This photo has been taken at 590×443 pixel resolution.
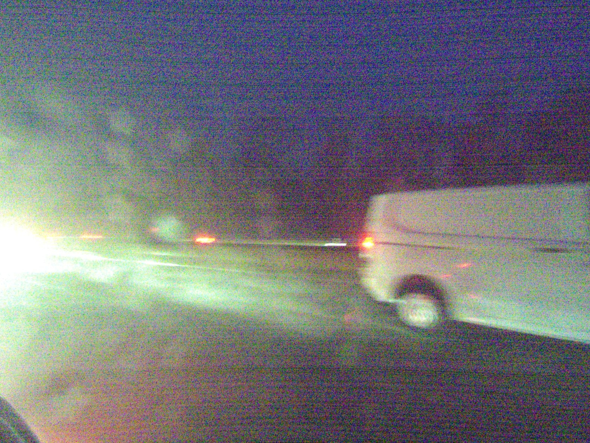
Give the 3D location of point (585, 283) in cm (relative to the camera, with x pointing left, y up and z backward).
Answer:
(-307, -64, -394)

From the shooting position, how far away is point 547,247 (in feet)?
13.8

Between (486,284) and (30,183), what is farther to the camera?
(486,284)

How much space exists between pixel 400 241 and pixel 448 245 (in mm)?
655

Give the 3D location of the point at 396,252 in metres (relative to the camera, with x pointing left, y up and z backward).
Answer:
(-1.40, -0.42, -5.12)

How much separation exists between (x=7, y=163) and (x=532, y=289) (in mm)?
5748

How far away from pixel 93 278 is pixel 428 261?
10.1 m

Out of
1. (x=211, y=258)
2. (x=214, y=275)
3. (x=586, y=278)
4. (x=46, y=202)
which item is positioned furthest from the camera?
(x=211, y=258)

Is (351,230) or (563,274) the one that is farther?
(351,230)

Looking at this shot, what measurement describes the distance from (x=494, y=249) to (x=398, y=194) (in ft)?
4.71

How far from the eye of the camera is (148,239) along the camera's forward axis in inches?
841

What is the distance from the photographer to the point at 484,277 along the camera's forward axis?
4438 mm

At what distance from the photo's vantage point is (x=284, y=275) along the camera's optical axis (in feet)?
35.0

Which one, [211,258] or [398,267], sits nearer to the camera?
[398,267]

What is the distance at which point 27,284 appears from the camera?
33.3 feet

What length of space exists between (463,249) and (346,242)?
1664mm

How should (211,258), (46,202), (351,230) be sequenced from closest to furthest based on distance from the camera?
(46,202) < (351,230) < (211,258)

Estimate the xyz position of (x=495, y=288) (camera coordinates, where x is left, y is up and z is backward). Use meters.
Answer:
(-2.39, -0.78, -4.43)

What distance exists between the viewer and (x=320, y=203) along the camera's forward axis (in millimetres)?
6139

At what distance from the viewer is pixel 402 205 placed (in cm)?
527

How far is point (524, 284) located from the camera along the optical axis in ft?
13.7

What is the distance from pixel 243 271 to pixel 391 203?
7.31m

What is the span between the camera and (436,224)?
16.0 feet
